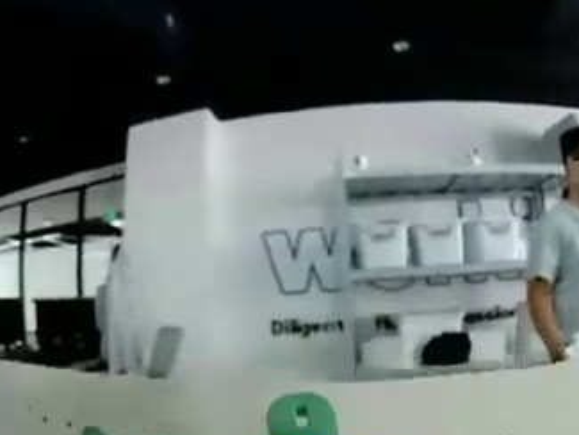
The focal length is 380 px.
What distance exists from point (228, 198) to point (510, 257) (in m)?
2.01

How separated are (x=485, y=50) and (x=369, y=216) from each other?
1.46 meters

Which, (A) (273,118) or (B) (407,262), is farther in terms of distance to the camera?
(A) (273,118)

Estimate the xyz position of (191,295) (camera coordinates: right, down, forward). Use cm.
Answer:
(-68.6, 52.8, 253.2)

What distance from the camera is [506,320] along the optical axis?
7.529 feet

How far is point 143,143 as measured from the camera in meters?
2.84

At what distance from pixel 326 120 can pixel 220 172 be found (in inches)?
35.64

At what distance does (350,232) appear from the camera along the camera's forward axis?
2089mm

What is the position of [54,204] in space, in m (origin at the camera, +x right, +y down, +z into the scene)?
(-2.729, -0.241, 3.793)

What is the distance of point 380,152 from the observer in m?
2.71

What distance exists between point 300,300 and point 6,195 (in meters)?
4.16

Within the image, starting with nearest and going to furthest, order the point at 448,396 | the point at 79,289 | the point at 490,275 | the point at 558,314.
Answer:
the point at 448,396 → the point at 558,314 → the point at 490,275 → the point at 79,289

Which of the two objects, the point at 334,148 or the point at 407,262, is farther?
the point at 334,148

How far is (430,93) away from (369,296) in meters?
1.60

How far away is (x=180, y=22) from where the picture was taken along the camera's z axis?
6.633 ft

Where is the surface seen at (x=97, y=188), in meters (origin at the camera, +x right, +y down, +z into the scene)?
(-2.060, -0.368, 3.690)

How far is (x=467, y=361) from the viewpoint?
1.85 metres

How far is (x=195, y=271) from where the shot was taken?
2.56 metres

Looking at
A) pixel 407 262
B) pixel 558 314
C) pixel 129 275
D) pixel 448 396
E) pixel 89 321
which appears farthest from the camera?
pixel 89 321

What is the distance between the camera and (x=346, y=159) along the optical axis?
2.22m

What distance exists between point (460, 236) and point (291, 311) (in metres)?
1.29

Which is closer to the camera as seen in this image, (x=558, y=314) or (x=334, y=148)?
(x=558, y=314)

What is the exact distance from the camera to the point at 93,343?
2583 millimetres
